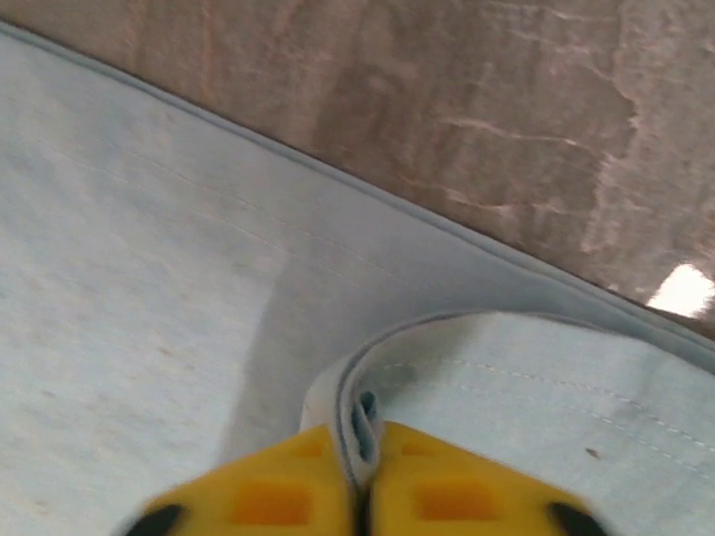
Q: Who's farther from the camera here, the spot at pixel 255,215 or the spot at pixel 529,61?
A: The spot at pixel 255,215 is more distant.
Q: Which is more close to camera, the spot at pixel 342,479 or the spot at pixel 593,386?
A: Closer: the spot at pixel 342,479
Q: Depth of the spot at pixel 354,488 from the viewer?
A: Depth: 69mm.
Q: How much distance separates the camera from the spot at pixel 167,32?
A: 104mm.
Q: the depth at the spot at pixel 600,502?
A: Roughly 126mm.
